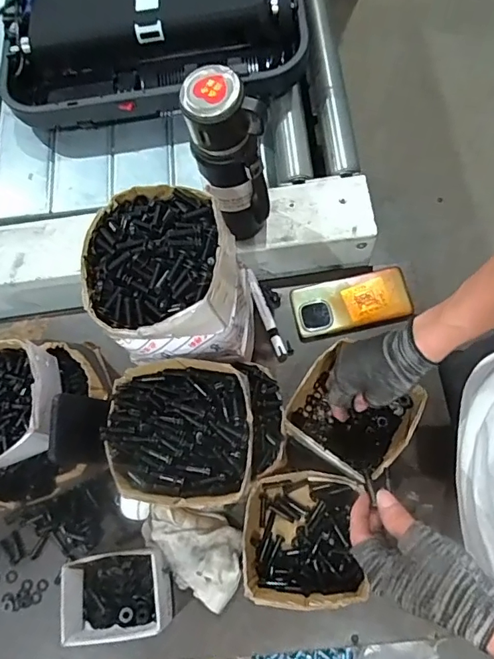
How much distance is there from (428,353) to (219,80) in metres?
0.339

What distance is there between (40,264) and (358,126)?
122.6cm

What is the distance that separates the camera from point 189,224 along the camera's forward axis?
1.542 feet

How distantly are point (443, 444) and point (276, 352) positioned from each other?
0.253 metres

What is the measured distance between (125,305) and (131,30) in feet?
1.684

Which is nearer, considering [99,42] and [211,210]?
[211,210]

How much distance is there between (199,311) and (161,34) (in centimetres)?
51.9

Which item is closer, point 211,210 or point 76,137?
point 211,210

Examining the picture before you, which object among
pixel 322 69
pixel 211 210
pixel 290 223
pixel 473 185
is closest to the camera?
pixel 211 210

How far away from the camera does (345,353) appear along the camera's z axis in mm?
551

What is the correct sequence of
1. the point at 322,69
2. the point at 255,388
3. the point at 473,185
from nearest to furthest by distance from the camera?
the point at 255,388 < the point at 322,69 < the point at 473,185

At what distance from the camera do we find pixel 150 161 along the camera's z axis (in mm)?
740

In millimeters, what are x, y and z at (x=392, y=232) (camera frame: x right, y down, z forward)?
(431, -287, 1406)

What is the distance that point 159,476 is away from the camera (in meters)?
0.514

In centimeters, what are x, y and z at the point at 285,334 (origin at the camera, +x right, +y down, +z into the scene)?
(5.5, 0.7, 68.5)

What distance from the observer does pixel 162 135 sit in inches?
29.38

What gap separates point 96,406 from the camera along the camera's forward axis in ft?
1.901

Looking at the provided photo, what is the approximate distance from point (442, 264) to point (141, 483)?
1.203 meters

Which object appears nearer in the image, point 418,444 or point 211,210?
point 211,210

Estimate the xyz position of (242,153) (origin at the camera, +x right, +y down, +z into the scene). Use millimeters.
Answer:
(-5, -189, 508)

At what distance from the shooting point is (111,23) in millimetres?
720

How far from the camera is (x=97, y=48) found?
744 mm

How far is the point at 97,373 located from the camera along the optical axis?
64.4 centimetres
